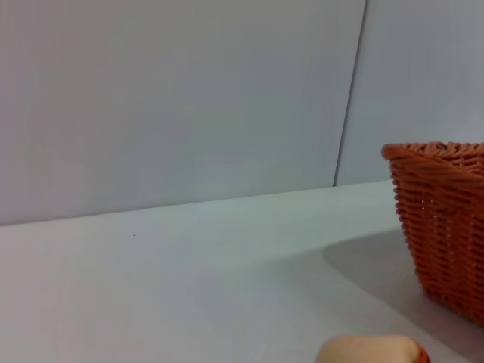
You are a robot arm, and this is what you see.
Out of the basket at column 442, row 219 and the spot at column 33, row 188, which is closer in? the basket at column 442, row 219
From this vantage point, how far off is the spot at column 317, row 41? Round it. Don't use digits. seventeen inches
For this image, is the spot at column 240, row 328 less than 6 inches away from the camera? no
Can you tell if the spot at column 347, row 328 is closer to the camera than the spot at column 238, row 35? yes
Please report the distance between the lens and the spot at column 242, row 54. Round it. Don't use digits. sixteen inches
